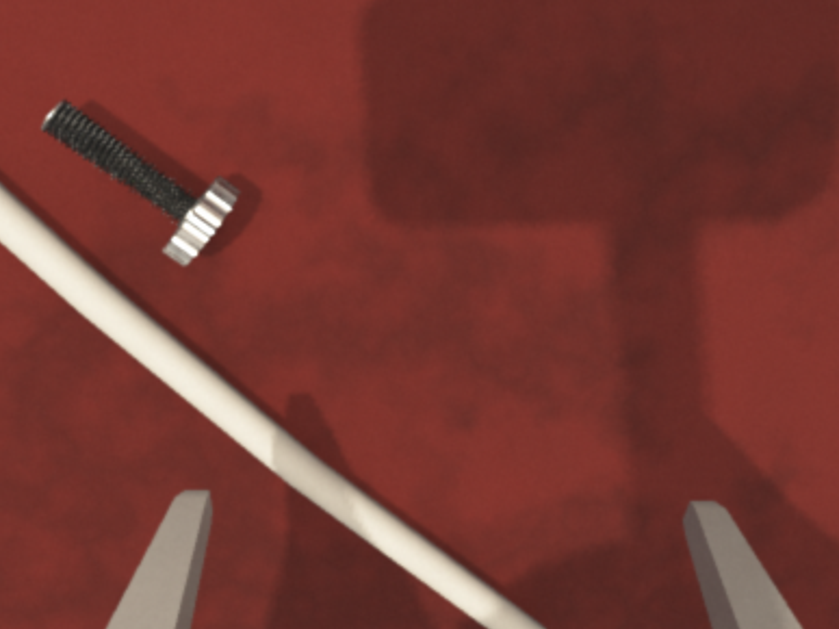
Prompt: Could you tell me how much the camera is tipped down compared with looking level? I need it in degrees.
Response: 70°

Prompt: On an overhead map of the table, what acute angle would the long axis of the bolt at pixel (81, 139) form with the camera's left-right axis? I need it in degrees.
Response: 39°

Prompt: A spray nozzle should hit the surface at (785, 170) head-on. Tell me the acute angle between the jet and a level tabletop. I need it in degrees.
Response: 90°

